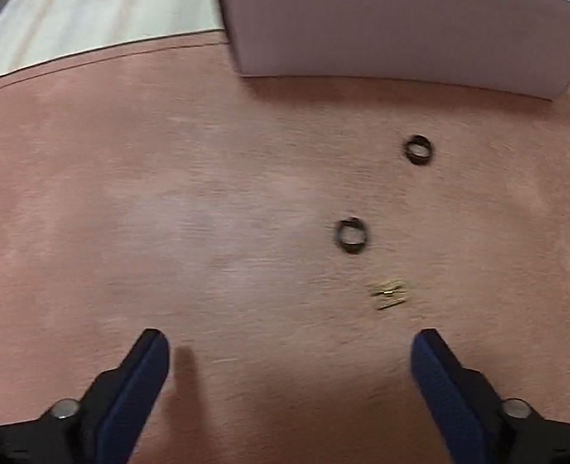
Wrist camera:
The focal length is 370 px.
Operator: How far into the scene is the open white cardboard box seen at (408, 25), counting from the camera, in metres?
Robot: Seen from the camera, the open white cardboard box seen at (408, 25) lies at a depth of 0.13 m.
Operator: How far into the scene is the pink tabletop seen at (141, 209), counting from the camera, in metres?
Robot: Seen from the camera, the pink tabletop seen at (141, 209) lies at a depth of 0.15 m.
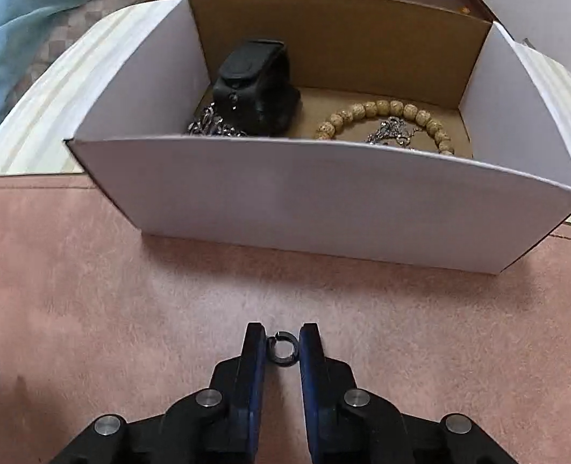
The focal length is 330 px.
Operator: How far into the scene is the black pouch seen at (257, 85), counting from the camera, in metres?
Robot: Seen from the camera, the black pouch seen at (257, 85) lies at a depth of 0.13 m.
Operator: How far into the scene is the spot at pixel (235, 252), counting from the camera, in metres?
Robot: Seen from the camera, the spot at pixel (235, 252) lies at a depth of 0.15 m.
